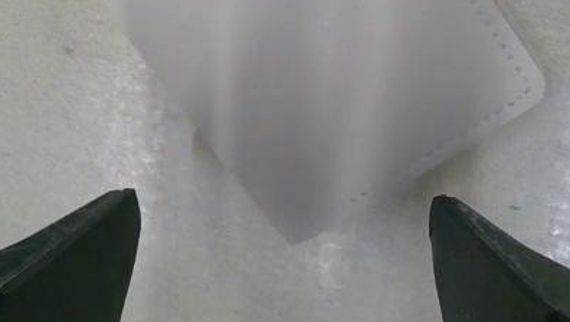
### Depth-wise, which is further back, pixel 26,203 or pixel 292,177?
pixel 26,203

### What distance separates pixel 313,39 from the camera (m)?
0.141 meters

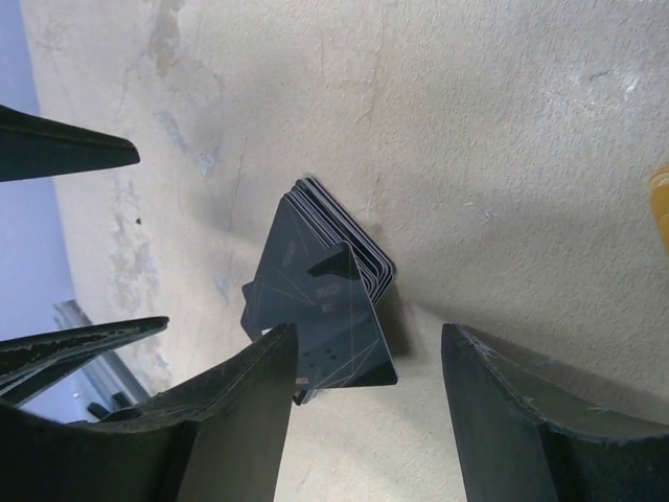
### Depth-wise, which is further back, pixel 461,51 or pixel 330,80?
pixel 330,80

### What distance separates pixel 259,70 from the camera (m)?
0.194 meters

